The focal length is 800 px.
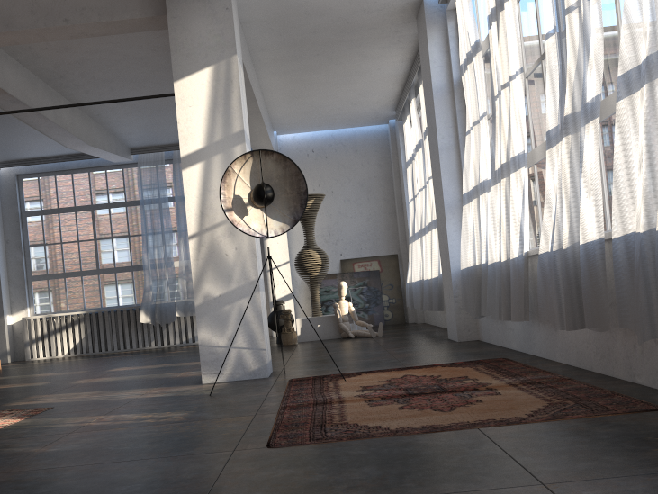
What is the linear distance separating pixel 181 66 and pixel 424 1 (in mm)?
3464

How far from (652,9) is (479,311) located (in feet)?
14.8

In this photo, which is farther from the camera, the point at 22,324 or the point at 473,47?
the point at 22,324

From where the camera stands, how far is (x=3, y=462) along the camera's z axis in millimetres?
3822

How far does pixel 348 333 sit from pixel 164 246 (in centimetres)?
533

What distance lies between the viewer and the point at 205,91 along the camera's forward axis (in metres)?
7.14

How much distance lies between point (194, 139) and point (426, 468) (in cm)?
486

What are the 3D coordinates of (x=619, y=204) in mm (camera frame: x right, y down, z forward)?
(1434, -207, 3978)

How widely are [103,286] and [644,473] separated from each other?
571 inches

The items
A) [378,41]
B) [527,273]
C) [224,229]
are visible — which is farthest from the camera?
[378,41]

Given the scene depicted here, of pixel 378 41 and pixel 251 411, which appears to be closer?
pixel 251 411

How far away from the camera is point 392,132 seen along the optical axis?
51.7 feet

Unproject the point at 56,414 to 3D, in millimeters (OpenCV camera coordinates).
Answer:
(-1979, 1215, 5697)

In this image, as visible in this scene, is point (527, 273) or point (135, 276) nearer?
point (527, 273)

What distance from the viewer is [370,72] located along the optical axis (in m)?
12.2

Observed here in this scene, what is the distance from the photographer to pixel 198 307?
23.0ft

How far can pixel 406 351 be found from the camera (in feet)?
27.7

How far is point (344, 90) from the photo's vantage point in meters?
13.1

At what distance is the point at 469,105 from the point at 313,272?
5050 mm

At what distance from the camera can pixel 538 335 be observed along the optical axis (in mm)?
6454

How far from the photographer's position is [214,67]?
715cm

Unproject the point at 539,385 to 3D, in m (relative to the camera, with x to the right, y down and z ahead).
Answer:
(1.25, 0.82, 4.71)

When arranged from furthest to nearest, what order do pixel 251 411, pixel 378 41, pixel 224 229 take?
pixel 378 41
pixel 224 229
pixel 251 411
